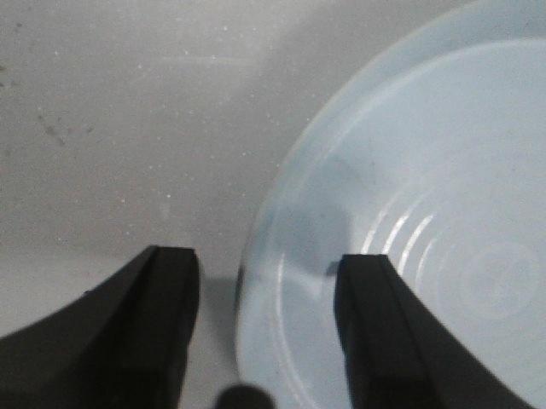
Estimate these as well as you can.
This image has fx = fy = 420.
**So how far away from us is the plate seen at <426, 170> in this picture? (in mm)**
135

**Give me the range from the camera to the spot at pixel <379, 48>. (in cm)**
12.7

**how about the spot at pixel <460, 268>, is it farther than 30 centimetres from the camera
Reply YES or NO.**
NO.

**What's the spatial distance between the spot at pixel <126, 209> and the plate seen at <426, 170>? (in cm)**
9.5

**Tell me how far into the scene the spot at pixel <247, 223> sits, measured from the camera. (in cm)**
13.4

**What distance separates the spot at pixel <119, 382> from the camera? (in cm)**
7.5

